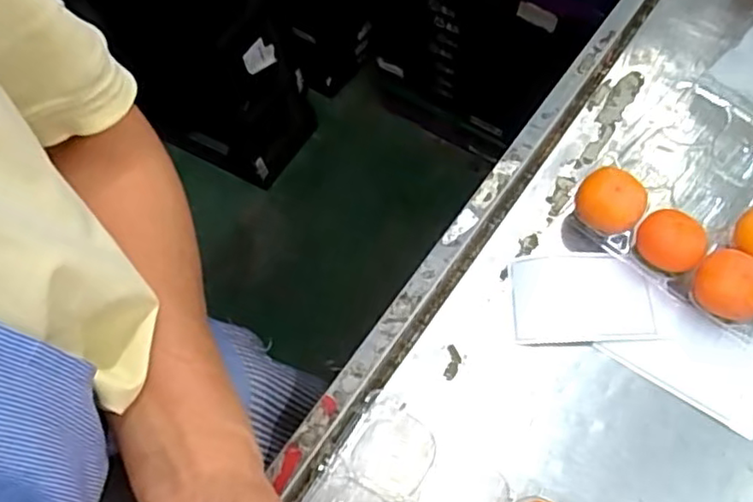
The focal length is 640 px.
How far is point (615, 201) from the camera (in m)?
0.48
